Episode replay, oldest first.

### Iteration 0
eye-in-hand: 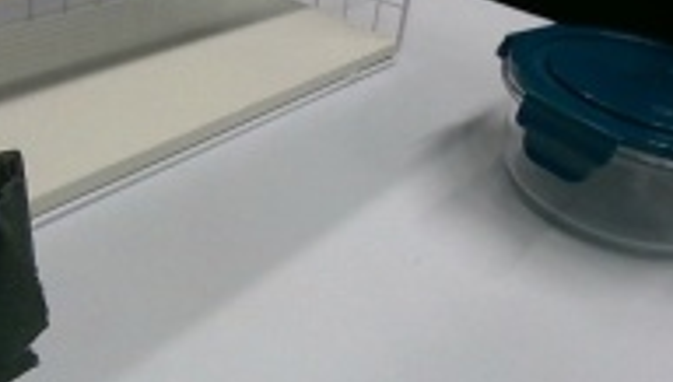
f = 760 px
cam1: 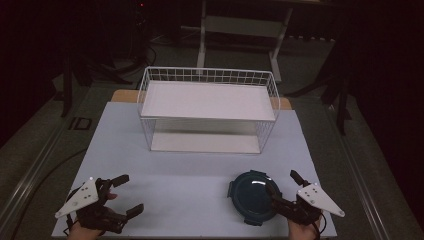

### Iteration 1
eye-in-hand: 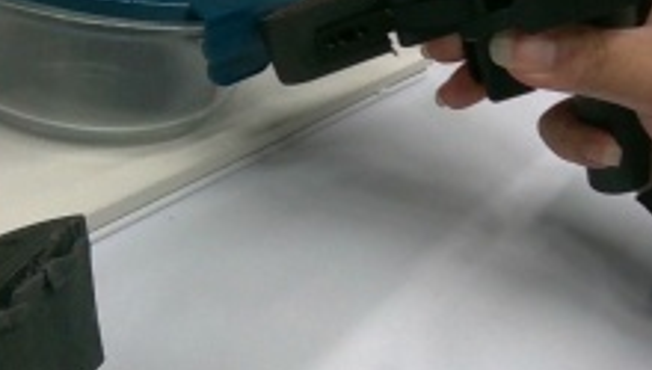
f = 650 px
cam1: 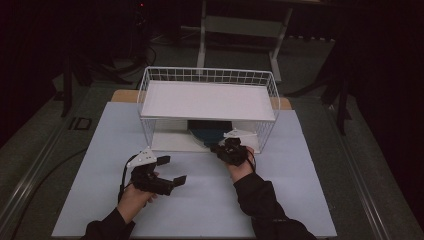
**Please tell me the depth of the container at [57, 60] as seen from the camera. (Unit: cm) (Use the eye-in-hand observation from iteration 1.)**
21.5 cm

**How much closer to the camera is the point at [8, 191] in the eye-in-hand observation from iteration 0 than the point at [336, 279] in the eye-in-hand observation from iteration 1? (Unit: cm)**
16.4 cm

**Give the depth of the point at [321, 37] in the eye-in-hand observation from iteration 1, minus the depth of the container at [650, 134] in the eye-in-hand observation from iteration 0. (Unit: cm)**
-12.1 cm

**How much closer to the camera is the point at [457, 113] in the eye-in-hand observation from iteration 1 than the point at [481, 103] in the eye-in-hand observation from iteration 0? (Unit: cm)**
11.8 cm

